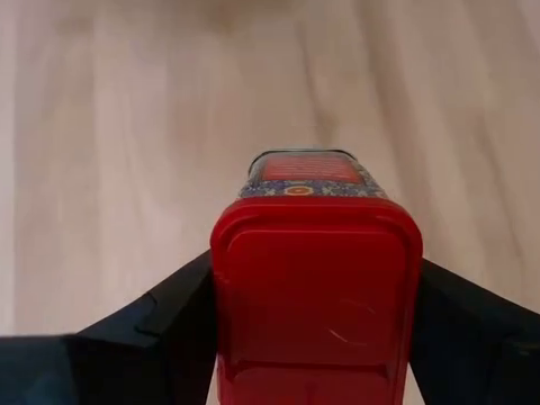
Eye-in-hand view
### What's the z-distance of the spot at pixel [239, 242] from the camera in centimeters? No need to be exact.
8 cm

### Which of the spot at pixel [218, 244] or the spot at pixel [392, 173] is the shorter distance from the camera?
the spot at pixel [218, 244]

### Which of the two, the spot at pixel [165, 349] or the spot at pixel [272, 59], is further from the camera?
the spot at pixel [272, 59]

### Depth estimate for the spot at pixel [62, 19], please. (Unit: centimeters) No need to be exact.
24 cm

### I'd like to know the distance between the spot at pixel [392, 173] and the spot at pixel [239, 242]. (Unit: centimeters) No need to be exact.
18 cm

